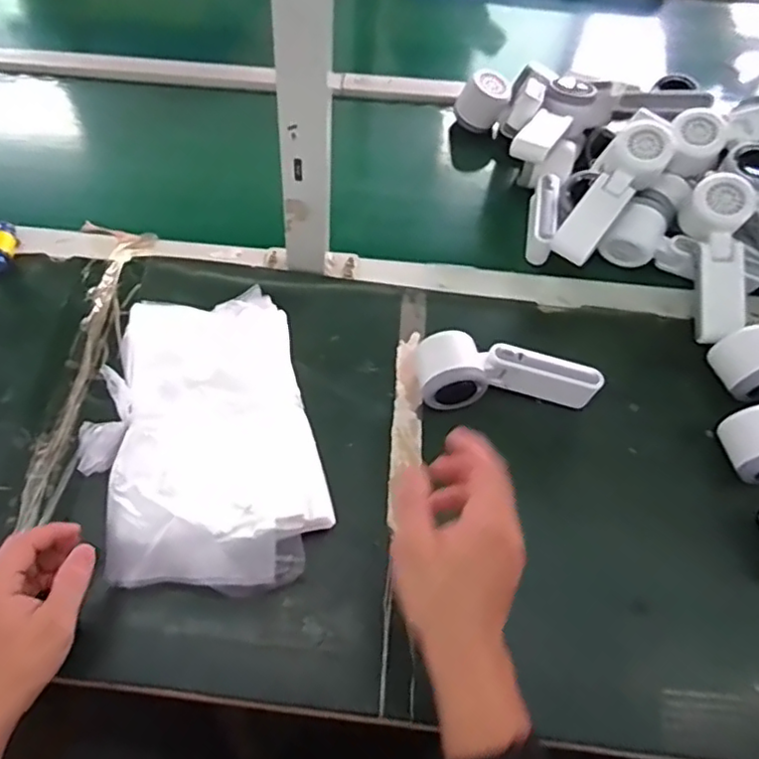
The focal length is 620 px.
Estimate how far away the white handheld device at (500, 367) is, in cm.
57.6
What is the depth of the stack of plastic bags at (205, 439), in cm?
52.8
